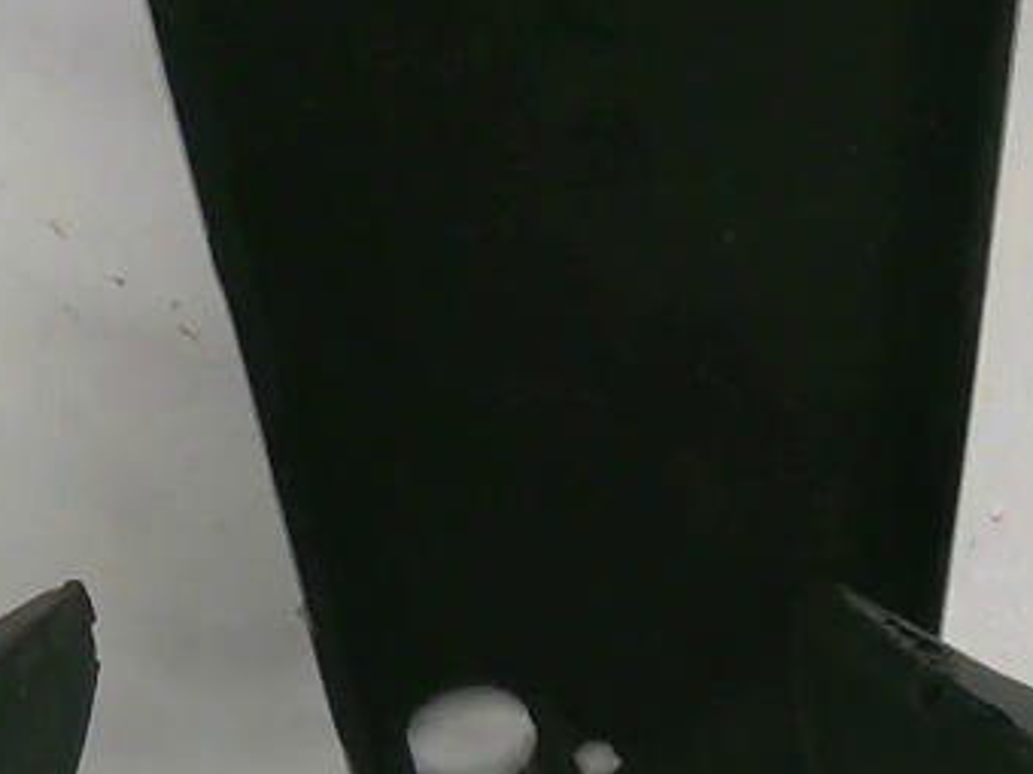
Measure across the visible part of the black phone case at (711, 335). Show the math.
Actual size ≈ 13.1 cm
Opposite edges: (241, 335), (976, 335)
Apparent size = 976 - 241 = 735 px
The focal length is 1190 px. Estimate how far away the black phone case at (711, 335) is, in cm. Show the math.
Distance from the camera = focal length * actual size / apparent size = 1190 * 13.1 / 735 = 21.2 cm
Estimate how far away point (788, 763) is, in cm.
21.7
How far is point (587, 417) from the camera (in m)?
0.214
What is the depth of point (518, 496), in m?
0.217
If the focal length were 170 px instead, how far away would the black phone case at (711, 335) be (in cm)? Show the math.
Distance from the camera = focal length * actual size / apparent size = 170 * 13.1 / 735 = 3.0 cm
